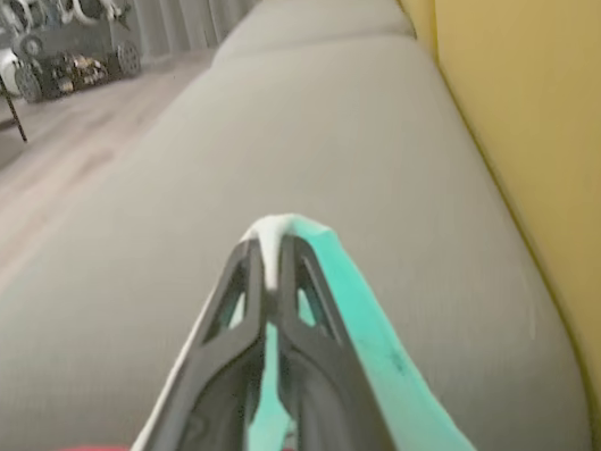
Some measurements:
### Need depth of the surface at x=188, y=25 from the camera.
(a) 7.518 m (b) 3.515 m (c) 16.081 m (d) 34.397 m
(b) 3.515 m

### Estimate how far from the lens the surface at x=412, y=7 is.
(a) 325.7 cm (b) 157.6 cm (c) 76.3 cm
(b) 157.6 cm

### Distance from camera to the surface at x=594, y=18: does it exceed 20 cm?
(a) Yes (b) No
(a) Yes

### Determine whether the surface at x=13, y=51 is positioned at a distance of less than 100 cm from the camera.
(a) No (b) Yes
(a) No

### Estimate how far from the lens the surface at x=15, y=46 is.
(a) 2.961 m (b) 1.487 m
(a) 2.961 m

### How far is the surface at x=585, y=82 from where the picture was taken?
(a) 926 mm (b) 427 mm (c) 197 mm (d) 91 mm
(b) 427 mm

